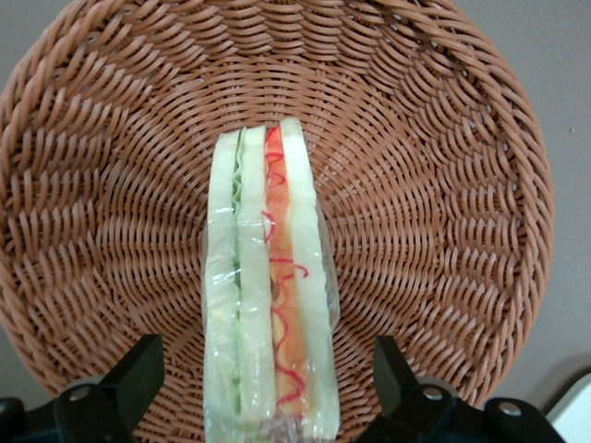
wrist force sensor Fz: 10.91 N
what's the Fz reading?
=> 10.91 N
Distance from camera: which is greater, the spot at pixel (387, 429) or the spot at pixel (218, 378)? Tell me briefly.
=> Probably the spot at pixel (218, 378).
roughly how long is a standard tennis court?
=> A standard tennis court is about 23.8 m (78 ft) long.
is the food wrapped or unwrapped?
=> wrapped in clear plastic
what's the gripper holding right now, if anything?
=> nothing, jaws are open
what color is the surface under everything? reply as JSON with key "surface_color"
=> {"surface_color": "gray"}
